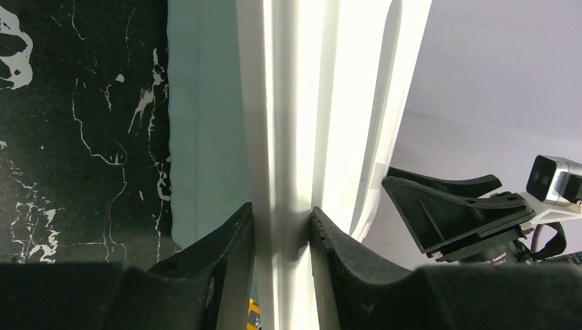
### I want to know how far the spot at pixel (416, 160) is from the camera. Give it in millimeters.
608mm

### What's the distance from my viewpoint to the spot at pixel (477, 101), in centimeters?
54.0cm

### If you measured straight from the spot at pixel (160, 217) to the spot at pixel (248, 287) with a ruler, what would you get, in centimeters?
19.2cm

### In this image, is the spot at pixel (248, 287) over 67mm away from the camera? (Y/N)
Y

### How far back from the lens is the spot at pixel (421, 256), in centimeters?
64.8cm

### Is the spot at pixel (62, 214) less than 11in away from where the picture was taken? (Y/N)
Y

